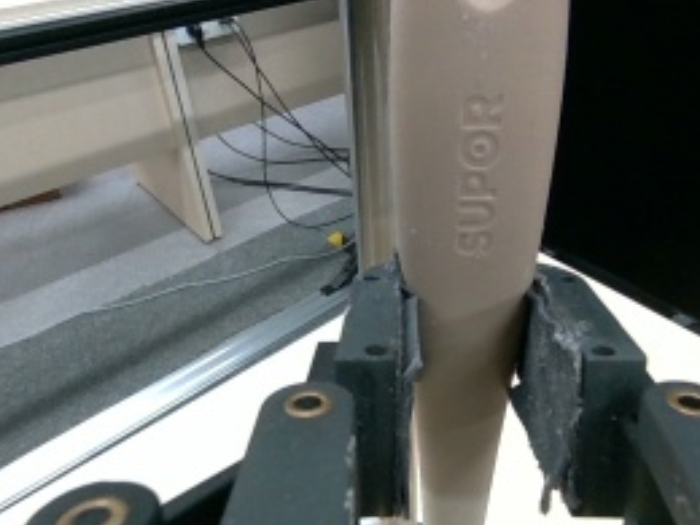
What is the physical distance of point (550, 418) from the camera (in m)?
0.084

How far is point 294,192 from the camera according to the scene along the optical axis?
81.26 inches

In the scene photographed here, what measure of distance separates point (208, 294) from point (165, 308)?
115 millimetres

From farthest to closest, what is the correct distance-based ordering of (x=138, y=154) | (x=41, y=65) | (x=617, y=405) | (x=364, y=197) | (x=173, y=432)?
(x=138, y=154) → (x=41, y=65) → (x=173, y=432) → (x=364, y=197) → (x=617, y=405)

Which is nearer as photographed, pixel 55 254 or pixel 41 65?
pixel 41 65

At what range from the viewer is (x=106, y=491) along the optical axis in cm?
6.3

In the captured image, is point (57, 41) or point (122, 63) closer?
point (57, 41)

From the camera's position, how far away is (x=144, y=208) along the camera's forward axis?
203.6 centimetres

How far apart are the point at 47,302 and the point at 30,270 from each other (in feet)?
0.601

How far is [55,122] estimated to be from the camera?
4.707 ft

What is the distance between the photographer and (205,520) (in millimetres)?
70

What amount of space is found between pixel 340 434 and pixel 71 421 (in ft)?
4.790

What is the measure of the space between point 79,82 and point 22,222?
78.7 cm

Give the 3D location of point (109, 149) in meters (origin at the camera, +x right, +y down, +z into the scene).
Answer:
(-0.595, -0.282, 1.539)

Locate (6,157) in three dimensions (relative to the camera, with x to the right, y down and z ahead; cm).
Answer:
(-76.6, -23.6, 141.0)

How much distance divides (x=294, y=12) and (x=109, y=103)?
0.550 m

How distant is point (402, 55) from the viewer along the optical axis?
81 mm

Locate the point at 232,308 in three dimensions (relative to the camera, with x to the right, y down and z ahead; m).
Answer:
(-0.310, 0.124, 1.626)

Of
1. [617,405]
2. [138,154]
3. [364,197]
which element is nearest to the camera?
[617,405]

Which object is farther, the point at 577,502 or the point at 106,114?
the point at 106,114

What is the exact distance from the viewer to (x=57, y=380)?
1446mm

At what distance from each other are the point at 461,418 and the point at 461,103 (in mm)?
62

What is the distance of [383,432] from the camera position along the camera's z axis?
0.254 feet
